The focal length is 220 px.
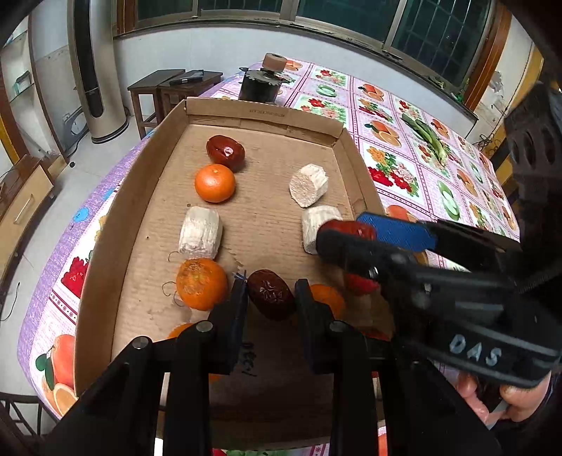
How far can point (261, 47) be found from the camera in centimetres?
98.2

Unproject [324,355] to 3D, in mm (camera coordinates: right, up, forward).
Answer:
(20, -46, 67)

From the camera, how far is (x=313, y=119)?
23.7 centimetres

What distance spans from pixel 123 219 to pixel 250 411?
15.9 cm

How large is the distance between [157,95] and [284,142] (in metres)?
1.267

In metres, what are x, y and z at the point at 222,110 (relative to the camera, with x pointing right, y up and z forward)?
(-0.057, 0.143, 0.227)

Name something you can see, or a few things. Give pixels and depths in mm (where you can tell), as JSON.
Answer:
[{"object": "shallow cardboard tray", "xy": [105, 246], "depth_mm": 113}, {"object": "scuffed tangerine", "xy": [201, 284], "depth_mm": 115}, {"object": "glossy red date", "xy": [355, 230]}, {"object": "black jar", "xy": [262, 86], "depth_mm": 256}, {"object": "dark wrinkled date", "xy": [270, 298], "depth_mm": 112}]

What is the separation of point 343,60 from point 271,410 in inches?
57.19

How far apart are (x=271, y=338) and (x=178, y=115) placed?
0.787ft

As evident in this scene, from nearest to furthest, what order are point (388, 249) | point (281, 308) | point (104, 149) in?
point (388, 249) → point (281, 308) → point (104, 149)

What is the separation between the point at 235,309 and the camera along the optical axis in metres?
0.091

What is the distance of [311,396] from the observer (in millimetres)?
111

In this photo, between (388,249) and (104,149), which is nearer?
(388,249)

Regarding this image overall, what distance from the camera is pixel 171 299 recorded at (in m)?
0.131

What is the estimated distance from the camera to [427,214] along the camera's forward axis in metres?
0.238

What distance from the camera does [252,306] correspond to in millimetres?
139

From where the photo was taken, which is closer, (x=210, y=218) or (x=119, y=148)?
(x=210, y=218)

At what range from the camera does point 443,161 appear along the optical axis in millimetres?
328
